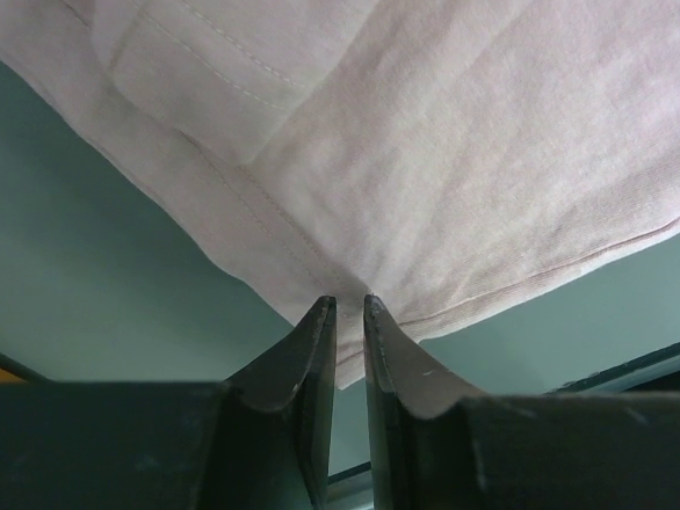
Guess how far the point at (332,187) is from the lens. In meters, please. Looks like 0.129 m.
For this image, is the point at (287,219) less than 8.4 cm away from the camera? No.
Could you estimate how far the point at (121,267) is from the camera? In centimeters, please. Approximately 14.9 cm.
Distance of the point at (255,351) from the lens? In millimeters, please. Close to 175 mm.
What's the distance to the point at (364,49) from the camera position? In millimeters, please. Roughly 107 mm from the viewpoint.
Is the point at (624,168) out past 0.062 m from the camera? Yes.
